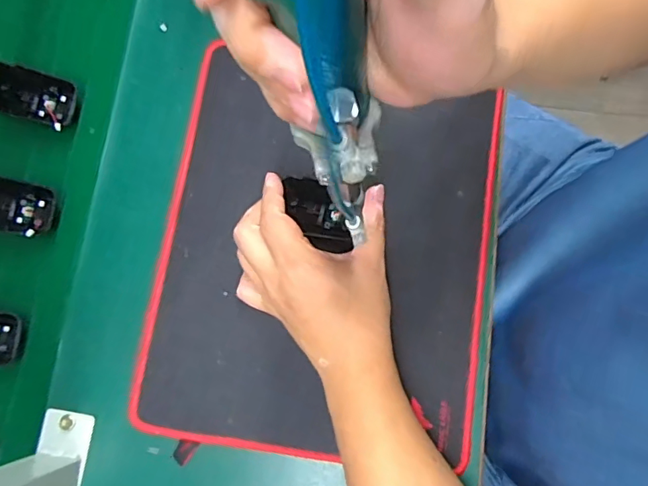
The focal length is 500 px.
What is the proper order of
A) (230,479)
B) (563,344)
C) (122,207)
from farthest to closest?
(122,207) → (230,479) → (563,344)

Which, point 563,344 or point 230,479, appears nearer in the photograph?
point 563,344

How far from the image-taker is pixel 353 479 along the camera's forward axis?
34.0 centimetres

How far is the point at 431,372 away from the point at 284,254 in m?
0.155

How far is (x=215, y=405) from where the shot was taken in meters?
0.395

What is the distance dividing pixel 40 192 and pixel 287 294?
0.792 feet

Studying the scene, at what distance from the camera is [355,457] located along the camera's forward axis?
13.41 inches

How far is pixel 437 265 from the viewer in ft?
1.352

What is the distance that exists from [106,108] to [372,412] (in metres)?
0.345

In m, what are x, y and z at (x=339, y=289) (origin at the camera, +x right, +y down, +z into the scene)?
(0.011, 0.032, 0.341)

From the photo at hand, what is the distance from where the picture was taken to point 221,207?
43.3 cm

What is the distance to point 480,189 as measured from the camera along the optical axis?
41.9 centimetres

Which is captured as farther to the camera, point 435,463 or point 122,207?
point 122,207

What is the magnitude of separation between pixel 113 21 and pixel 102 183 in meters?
0.144

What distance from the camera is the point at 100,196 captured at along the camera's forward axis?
1.436 feet

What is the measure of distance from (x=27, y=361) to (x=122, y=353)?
7.5cm

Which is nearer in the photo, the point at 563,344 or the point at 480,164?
the point at 563,344

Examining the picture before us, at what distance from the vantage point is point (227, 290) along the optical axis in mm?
417

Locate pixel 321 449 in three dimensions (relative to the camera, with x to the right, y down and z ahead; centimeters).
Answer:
(-0.2, 16.0, 38.6)

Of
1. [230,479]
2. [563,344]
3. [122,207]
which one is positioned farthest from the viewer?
[122,207]

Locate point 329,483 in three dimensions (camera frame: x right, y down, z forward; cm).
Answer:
(0.5, 18.6, 38.4)

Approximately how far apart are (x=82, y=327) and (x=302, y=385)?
0.610 ft

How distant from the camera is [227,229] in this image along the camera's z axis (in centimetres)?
43.0
